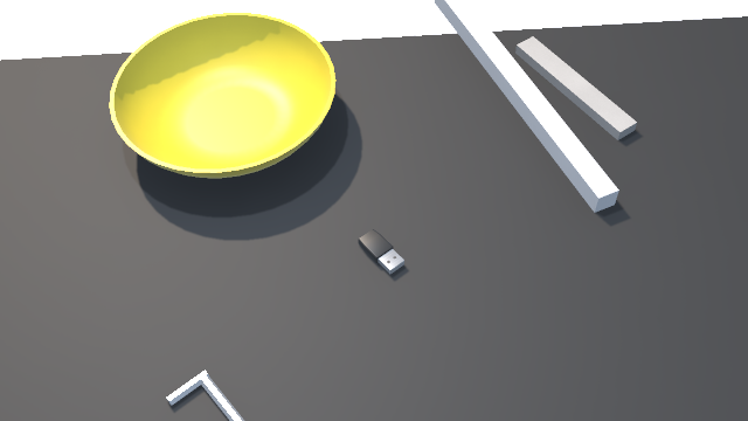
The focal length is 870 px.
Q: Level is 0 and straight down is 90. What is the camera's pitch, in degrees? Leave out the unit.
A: 53
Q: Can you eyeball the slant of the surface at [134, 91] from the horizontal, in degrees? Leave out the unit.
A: 52
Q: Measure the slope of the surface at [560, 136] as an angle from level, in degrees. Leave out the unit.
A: 1
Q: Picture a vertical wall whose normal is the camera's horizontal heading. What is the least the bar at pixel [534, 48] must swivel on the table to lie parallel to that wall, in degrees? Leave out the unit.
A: 56
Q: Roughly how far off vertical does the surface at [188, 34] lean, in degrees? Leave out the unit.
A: 28
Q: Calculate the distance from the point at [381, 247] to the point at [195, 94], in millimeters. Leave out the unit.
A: 197
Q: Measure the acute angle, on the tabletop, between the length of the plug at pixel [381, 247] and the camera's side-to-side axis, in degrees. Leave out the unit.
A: 51
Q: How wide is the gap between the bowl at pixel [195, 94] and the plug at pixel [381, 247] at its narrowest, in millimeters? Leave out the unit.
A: 72
